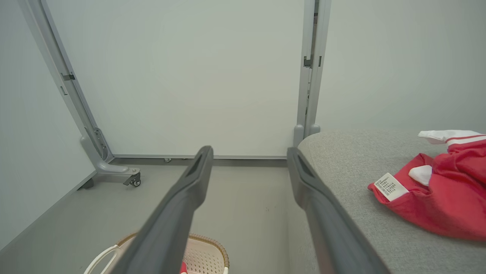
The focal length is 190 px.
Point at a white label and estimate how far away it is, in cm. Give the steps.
Location: (388, 185)
Edge pixels: (383, 195), (397, 181)
Apparent size = √((397 - 383)² + (195 - 181)²) = 20 px
Physical size ≈ 2.5 cm
Depth = focal length × physical size / apparent size = 190 × 2.5 / 20 = 23.8 cm
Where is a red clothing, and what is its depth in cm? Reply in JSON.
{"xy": [442, 206], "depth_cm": 19.5}
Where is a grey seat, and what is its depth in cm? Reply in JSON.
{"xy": [351, 156], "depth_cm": 37.1}
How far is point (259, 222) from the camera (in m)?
0.652
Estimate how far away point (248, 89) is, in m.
0.734
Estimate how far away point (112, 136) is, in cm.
92.1
